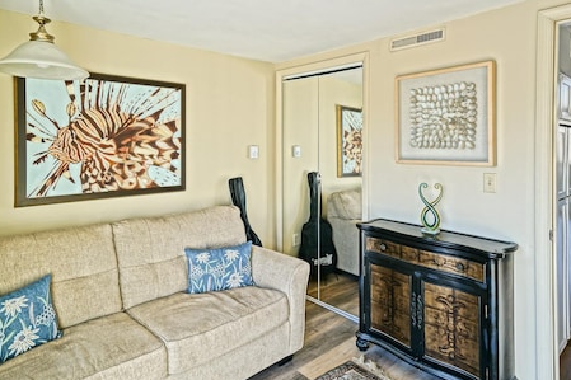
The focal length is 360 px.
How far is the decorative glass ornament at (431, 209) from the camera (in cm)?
239.8
